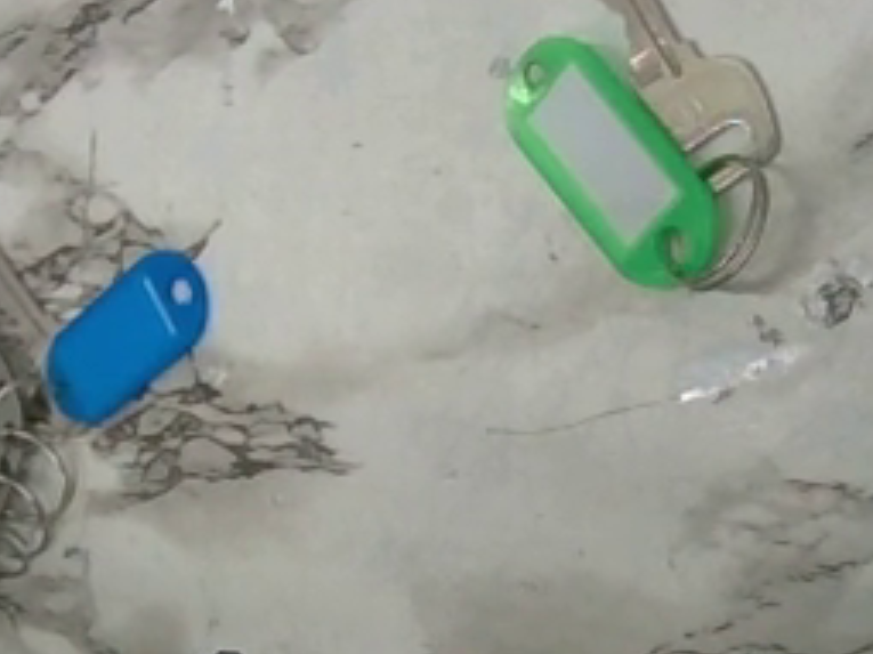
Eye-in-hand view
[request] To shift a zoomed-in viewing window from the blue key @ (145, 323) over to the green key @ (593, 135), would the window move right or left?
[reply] Right.
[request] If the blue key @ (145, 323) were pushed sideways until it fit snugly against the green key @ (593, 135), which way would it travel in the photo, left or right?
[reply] Right.
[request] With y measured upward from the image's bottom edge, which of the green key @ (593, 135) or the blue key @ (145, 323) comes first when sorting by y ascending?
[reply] The blue key.
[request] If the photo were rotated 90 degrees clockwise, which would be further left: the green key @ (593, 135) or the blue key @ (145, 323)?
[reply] The blue key.
